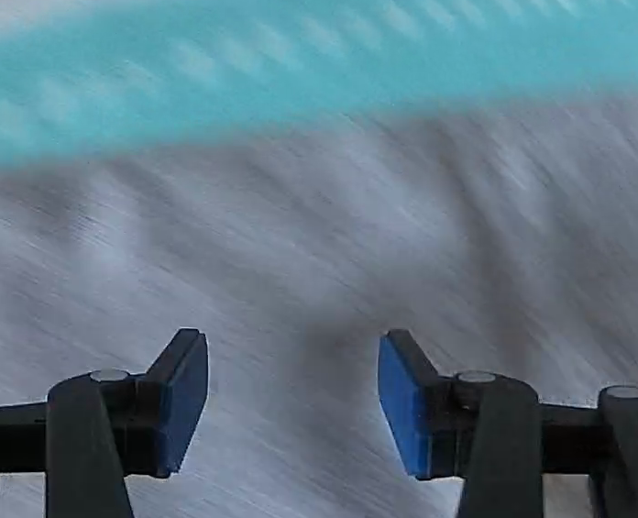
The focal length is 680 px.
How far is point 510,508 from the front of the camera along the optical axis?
0.07 meters

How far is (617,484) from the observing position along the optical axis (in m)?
0.08

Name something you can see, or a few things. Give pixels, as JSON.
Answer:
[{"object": "grey pants", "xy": [292, 249]}]

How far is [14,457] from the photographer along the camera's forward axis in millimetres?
93

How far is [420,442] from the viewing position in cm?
11.1

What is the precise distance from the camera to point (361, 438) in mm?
196
